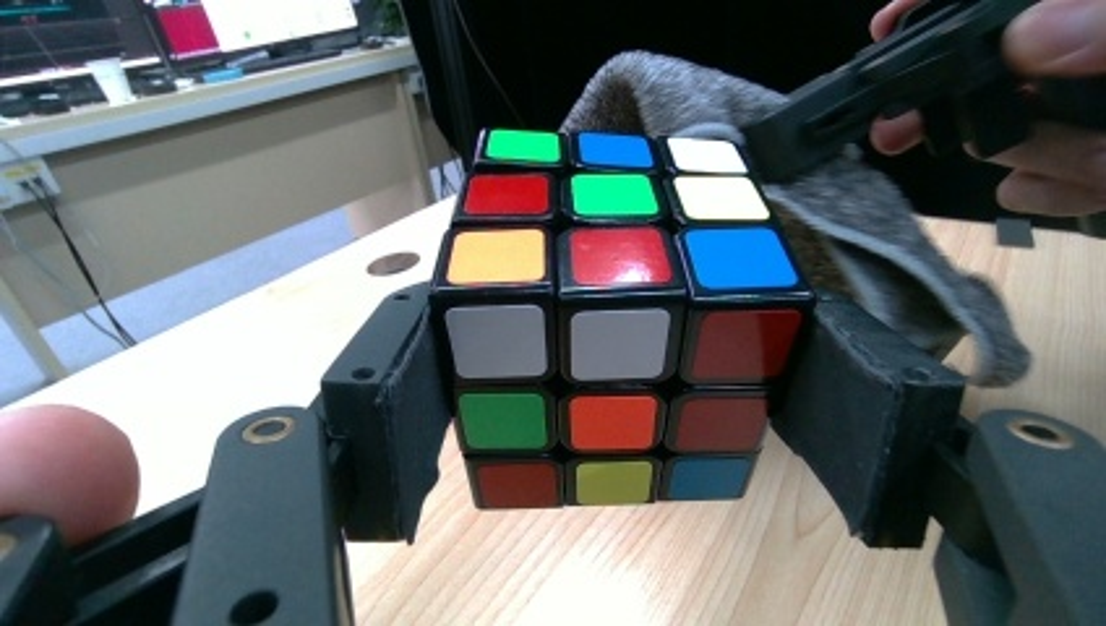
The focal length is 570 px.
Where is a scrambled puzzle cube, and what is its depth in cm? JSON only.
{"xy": [624, 296], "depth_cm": 8.4}
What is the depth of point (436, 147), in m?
1.965
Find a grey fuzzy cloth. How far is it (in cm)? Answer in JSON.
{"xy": [869, 256], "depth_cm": 19.6}
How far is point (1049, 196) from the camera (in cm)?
20.8
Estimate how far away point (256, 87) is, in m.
1.455
